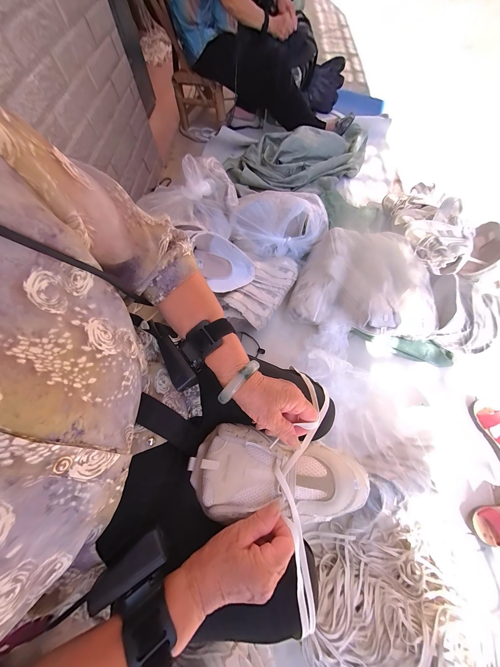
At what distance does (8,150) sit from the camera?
0.442 ft

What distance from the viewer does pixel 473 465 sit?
0.717m

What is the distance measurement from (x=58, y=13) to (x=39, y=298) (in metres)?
0.999

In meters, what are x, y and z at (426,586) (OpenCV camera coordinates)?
(0.428, 0.615, 0.568)

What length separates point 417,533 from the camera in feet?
2.104

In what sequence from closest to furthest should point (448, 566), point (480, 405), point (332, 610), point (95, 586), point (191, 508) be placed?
point (95, 586)
point (191, 508)
point (332, 610)
point (448, 566)
point (480, 405)

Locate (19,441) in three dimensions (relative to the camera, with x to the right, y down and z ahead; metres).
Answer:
(-0.133, 0.062, 0.135)

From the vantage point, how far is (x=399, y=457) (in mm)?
610

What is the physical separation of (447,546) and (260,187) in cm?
146.3

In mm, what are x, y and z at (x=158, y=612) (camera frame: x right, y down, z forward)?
(-80, 244, 204)

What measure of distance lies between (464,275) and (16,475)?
114.1 cm

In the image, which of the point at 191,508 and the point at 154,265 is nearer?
the point at 154,265

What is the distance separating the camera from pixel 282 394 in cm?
27.3

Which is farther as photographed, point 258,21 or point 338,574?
point 258,21

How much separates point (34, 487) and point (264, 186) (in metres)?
1.301

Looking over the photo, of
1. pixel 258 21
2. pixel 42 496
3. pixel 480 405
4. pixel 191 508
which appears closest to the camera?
pixel 42 496

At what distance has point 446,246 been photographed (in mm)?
755

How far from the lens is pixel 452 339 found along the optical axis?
2.592ft

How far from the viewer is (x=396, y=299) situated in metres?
0.740

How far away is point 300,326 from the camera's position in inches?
33.70

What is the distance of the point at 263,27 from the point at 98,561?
1773 mm

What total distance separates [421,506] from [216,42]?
2.014 meters
